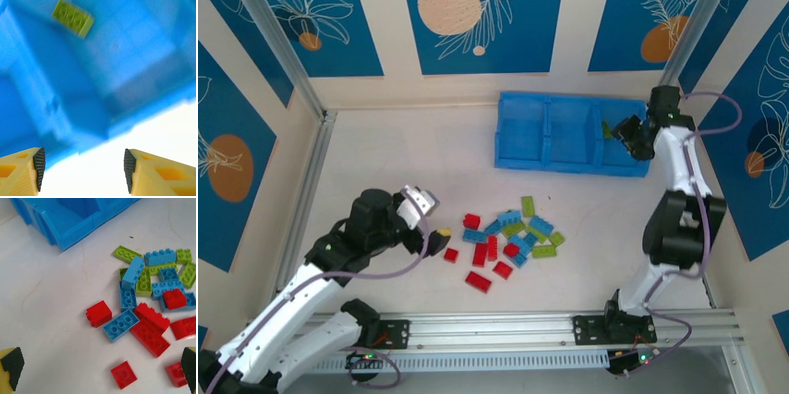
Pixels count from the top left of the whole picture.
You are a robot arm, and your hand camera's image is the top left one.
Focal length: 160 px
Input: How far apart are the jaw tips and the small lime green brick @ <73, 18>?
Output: About 0.218 m
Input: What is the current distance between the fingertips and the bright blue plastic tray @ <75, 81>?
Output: About 0.137 m
